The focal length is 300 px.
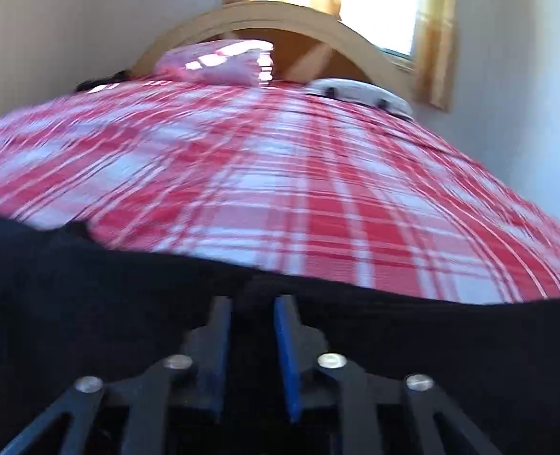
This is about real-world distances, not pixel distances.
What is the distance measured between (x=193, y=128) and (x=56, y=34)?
1.84 metres

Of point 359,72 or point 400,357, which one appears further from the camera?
point 359,72

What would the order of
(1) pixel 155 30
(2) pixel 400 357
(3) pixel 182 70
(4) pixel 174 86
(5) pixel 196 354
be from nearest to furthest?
(5) pixel 196 354 → (2) pixel 400 357 → (4) pixel 174 86 → (3) pixel 182 70 → (1) pixel 155 30

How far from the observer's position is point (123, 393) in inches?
2.50

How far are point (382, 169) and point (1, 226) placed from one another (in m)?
0.48

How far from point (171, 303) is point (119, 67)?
7.044ft

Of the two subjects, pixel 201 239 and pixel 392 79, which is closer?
pixel 201 239

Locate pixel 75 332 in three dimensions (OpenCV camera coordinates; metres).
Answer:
(-0.094, 0.050, 0.107)

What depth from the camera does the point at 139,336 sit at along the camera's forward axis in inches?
4.40

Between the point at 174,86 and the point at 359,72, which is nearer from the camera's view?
the point at 174,86

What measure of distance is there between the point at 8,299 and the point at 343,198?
0.27 m

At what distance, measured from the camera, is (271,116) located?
67.3cm

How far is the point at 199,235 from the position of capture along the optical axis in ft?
0.62

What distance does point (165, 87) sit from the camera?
0.97 m

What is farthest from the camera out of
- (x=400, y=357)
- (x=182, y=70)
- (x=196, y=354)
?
(x=182, y=70)

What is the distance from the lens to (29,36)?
96.8 cm

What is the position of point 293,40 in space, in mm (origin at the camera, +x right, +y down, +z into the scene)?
(111, -1128, 1523)

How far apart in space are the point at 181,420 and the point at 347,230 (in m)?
0.17

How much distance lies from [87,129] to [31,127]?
16.1cm

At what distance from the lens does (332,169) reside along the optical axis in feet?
1.26

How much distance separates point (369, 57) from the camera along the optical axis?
1.54m

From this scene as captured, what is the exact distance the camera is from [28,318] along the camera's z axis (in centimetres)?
10.6

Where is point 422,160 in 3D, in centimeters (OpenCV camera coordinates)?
(32.7, -15.0, 60.5)
